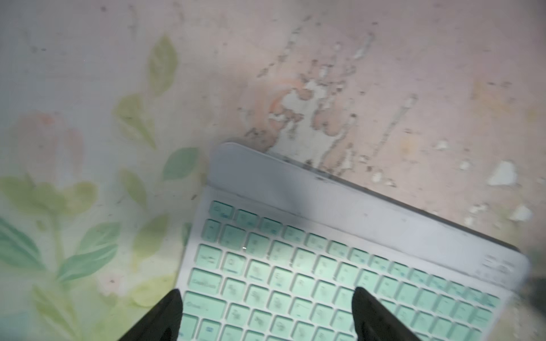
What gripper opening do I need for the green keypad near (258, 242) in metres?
0.015 metres wide.
